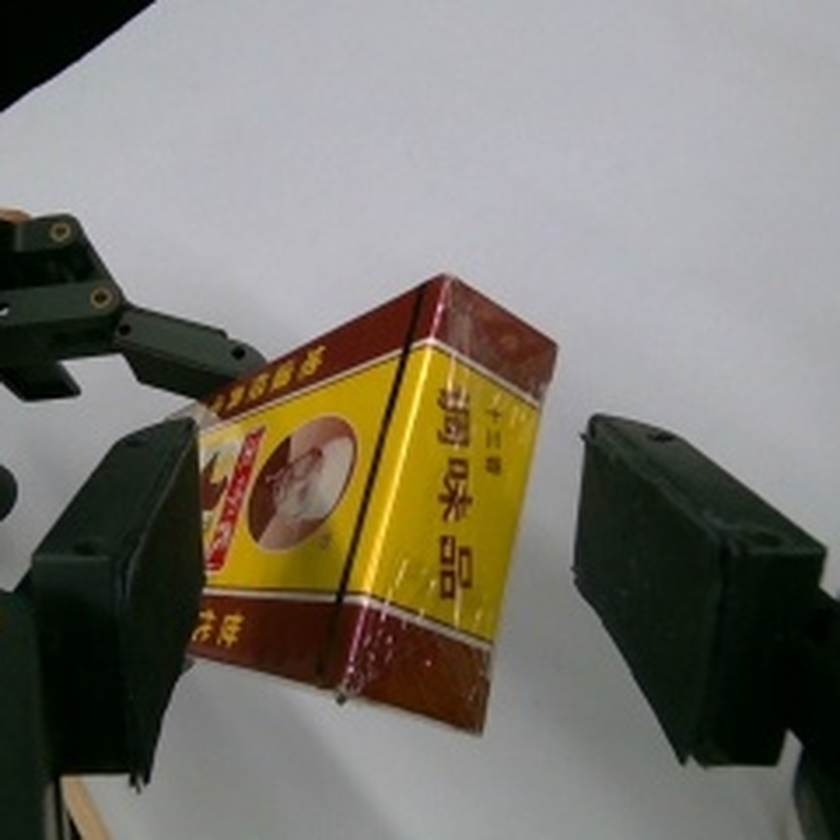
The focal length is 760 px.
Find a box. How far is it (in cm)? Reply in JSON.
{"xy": [372, 505], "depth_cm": 10.1}
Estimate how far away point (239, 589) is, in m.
0.124
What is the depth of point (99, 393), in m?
0.362
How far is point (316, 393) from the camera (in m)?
0.129
